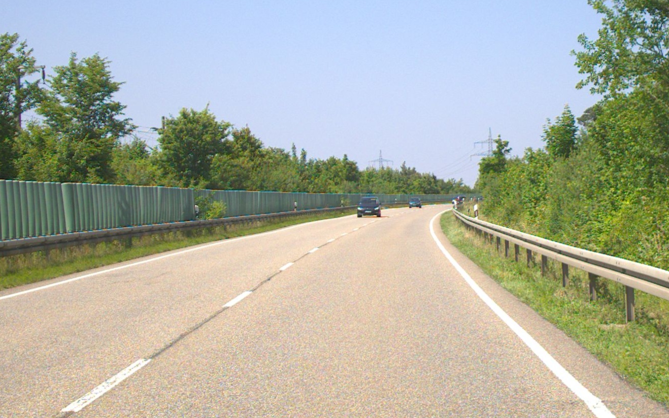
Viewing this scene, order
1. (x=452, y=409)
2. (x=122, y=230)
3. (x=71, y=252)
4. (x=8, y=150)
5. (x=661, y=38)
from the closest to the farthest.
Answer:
1. (x=452, y=409)
2. (x=661, y=38)
3. (x=71, y=252)
4. (x=122, y=230)
5. (x=8, y=150)

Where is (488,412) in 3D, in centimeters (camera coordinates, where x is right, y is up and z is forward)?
(112, -146, 1258)

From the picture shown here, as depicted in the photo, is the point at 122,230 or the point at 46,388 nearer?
the point at 46,388

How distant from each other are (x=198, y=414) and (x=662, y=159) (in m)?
28.2

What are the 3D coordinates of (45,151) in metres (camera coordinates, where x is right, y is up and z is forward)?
(-8.66, 1.72, 52.52)

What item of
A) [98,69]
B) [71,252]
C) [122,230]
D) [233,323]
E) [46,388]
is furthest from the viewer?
[98,69]

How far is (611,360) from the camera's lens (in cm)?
1646

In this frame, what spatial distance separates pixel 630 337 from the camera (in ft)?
60.9

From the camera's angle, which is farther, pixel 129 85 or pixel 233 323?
pixel 129 85

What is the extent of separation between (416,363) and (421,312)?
688 centimetres

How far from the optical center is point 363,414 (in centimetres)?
1238

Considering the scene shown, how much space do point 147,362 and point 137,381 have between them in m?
1.58

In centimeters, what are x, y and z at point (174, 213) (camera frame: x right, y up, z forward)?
(-524, -15, 5717)

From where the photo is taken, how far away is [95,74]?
62.7 meters

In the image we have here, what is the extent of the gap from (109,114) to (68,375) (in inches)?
1938

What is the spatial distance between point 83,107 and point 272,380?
4942 centimetres

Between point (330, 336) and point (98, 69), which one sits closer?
point (330, 336)

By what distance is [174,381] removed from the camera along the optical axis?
573 inches

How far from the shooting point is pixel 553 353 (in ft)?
56.2

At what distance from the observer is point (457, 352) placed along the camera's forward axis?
17.3 m

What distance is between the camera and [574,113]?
64113 millimetres

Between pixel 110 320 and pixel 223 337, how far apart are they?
3377 mm

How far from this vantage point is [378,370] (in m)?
15.5
